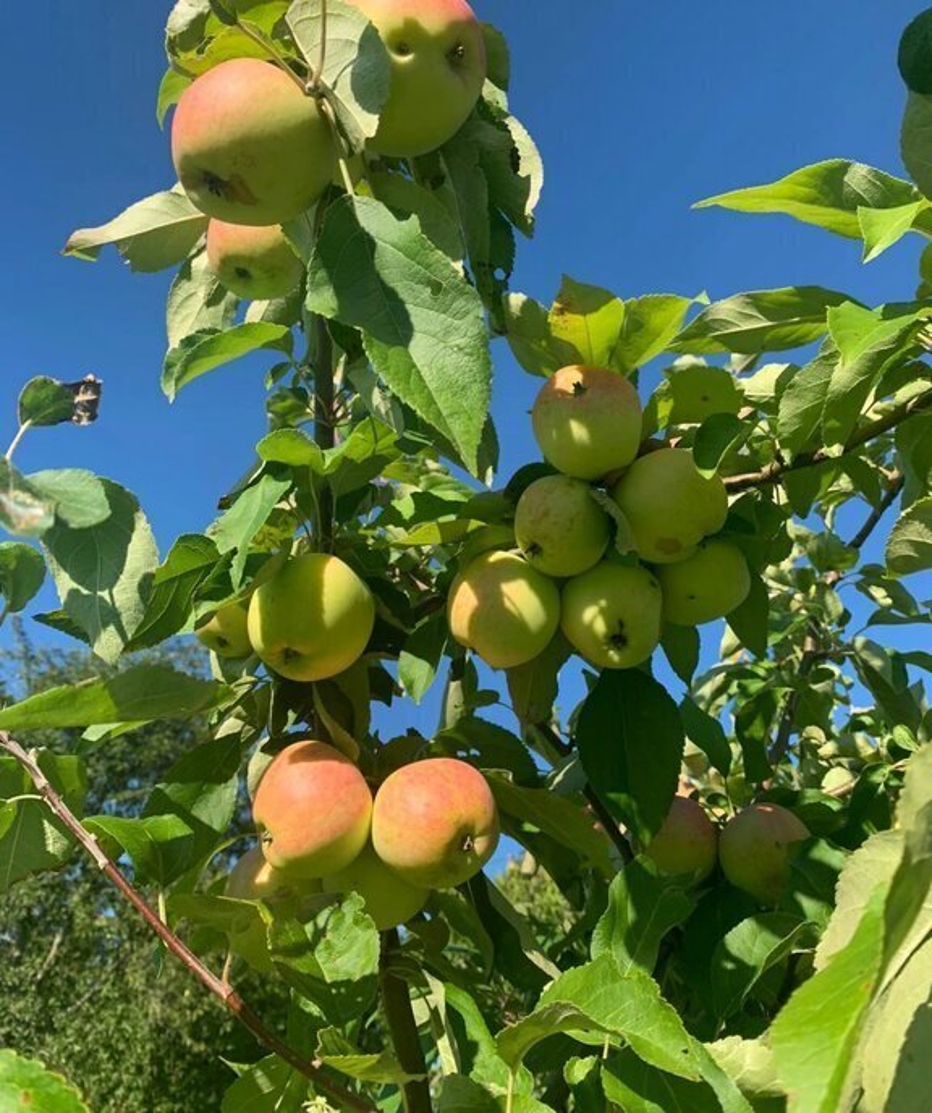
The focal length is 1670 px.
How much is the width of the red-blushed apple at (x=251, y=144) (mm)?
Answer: 67 mm.
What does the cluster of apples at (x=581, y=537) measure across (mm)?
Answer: 132 mm.
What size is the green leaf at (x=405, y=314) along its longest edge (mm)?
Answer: 115 mm.
